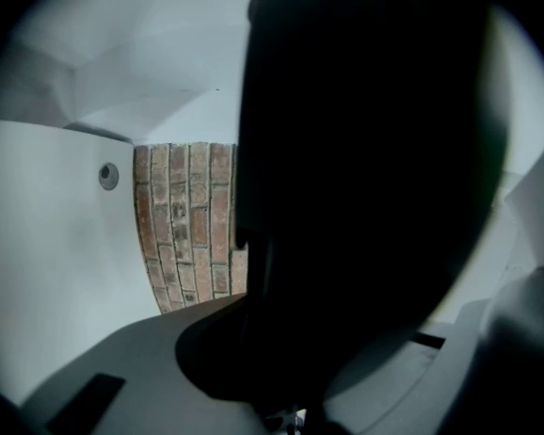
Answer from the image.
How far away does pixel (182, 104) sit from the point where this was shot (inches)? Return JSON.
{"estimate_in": 12.3}
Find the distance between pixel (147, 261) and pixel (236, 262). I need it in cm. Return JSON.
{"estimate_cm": 35.1}
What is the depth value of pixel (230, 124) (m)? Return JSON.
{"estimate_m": 0.364}
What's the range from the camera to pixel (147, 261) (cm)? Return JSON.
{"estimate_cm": 42.4}
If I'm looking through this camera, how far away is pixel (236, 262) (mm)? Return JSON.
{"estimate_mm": 496}
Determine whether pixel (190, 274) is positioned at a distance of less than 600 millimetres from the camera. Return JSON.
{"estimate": true}
